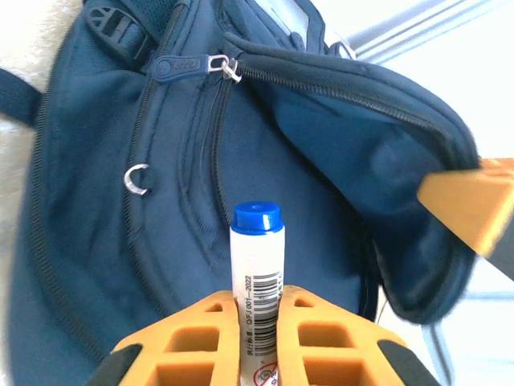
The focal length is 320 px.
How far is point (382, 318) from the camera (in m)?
0.479
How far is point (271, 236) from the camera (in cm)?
7.4
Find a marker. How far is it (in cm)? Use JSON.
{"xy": [257, 274], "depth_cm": 7.6}
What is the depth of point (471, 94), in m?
0.569
